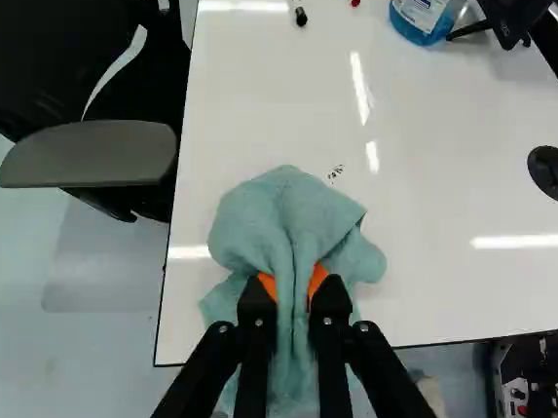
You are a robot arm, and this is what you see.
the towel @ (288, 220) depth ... 162 millimeters
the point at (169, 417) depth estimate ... 81 millimeters
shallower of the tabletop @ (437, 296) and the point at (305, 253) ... the point at (305, 253)
